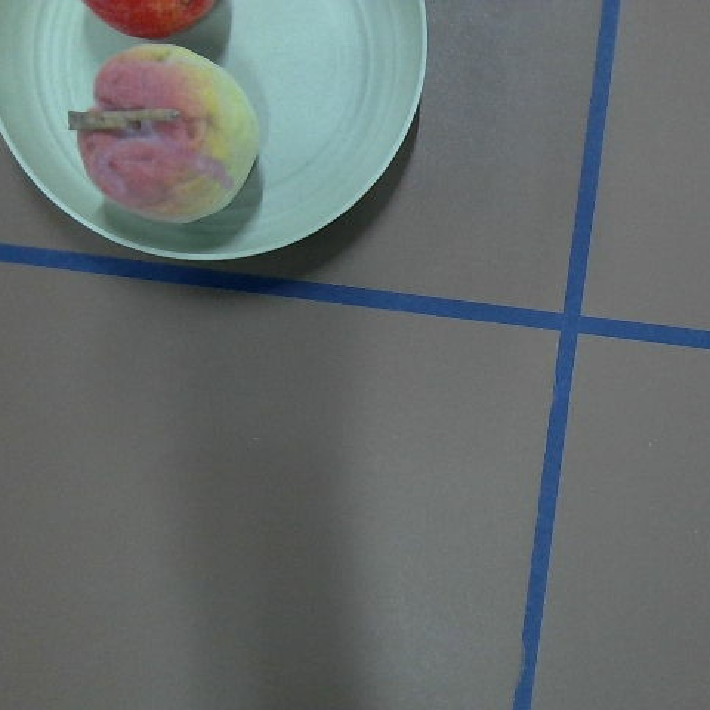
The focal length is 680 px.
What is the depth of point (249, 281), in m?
0.383
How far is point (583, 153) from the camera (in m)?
0.390
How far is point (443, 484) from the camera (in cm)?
38.9
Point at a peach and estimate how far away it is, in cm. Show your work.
Pixel: (169, 136)
Endpoints: (120, 205), (213, 62)
Apparent size = sqrt((213 - 120)**2 + (205 - 62)**2) = 171 px
Real size ~ 7.9 cm
Distance = focal length * real size / apparent size = 680 * 7.9 / 171 = 31.4 cm
